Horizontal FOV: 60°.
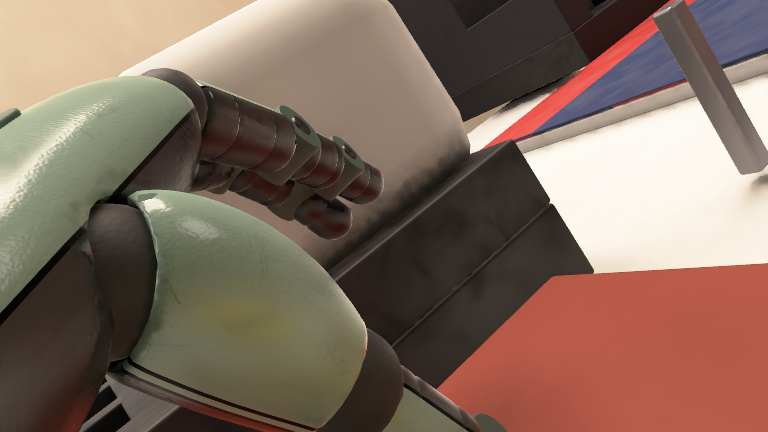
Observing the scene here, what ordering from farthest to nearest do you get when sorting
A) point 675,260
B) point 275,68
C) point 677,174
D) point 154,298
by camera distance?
point 677,174
point 675,260
point 275,68
point 154,298

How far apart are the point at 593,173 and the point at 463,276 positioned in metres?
0.255

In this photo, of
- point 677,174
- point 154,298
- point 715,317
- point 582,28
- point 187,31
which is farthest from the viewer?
point 187,31

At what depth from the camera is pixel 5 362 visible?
58 mm

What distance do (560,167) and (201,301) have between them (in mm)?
524

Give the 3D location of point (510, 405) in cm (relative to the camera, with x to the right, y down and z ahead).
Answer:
(3.2, 4.8, 17.2)

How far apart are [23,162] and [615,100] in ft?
1.877

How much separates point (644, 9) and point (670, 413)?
94.0 cm

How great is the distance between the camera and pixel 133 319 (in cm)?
7.5

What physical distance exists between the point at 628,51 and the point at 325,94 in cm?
59.5

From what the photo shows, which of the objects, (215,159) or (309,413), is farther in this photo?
(215,159)

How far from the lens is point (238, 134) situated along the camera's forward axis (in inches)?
5.14

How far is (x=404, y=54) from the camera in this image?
0.303 meters

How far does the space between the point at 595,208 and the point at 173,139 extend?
37.0 cm

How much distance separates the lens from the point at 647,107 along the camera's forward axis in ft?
1.818

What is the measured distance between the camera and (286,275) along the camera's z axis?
84 millimetres

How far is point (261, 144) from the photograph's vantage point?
13.7 cm

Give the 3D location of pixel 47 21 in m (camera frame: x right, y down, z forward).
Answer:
(-1.182, -0.683, 2.362)

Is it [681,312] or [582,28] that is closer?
[681,312]

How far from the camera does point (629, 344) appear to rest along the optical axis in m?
0.164

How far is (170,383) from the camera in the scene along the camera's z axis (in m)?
0.079

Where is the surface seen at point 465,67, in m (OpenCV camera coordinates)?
(0.133, -0.242, 1.094)

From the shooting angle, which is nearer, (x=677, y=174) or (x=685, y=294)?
(x=685, y=294)
